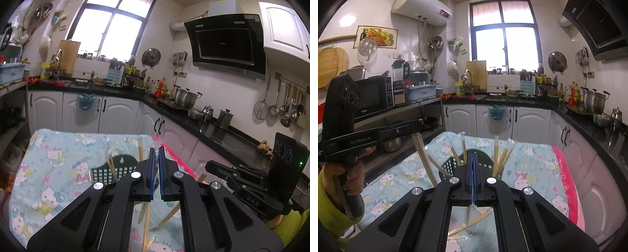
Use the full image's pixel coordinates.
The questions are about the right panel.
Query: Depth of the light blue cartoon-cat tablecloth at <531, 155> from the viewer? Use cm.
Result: 53 cm.
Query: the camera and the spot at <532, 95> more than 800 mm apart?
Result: Yes.
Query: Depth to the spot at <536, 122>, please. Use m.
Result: I'd estimate 1.08 m.
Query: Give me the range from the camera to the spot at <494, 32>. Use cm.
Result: The camera is 147 cm from the spot at <494, 32>.
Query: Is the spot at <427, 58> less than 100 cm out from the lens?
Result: No.
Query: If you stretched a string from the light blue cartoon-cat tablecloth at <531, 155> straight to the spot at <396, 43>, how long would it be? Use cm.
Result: About 170 cm.
